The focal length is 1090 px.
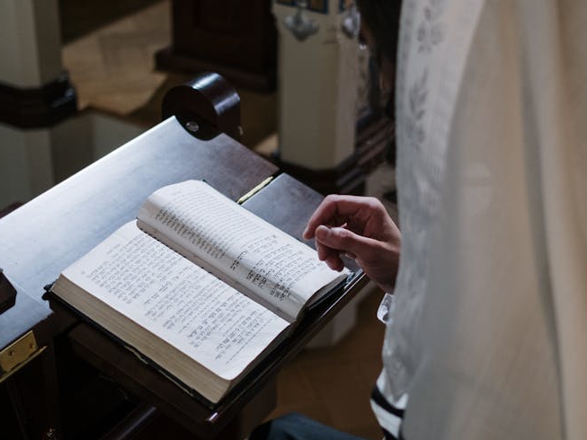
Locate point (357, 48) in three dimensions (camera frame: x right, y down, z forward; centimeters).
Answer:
(19, -50, 320)

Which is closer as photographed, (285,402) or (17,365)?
(17,365)

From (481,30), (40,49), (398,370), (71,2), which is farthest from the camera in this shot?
(71,2)

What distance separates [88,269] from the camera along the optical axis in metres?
1.55

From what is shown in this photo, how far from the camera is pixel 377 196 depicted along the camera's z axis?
11.8 ft

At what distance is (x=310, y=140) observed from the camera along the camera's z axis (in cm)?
324

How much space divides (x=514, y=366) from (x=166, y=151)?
3.63 feet

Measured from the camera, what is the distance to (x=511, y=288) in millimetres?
925

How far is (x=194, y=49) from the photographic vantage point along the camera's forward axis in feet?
13.4

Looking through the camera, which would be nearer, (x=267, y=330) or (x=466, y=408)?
(x=466, y=408)

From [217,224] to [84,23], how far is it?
10.6ft

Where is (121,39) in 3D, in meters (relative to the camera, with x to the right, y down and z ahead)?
(-0.70, -0.74, 4.50)

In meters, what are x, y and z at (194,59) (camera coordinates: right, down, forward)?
(-0.37, -0.60, 4.11)

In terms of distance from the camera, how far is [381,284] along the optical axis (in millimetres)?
1653

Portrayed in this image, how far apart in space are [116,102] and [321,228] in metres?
2.45

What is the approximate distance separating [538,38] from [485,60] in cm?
5

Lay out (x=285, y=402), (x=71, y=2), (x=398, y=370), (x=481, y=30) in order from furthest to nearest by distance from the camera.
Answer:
(x=71, y=2), (x=285, y=402), (x=398, y=370), (x=481, y=30)

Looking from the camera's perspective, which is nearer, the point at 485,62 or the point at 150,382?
the point at 485,62

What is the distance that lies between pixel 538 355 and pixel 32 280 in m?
0.89

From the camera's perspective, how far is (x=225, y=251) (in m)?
1.61

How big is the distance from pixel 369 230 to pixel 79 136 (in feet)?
7.93

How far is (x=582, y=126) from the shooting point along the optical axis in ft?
2.97

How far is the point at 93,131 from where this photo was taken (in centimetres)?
391
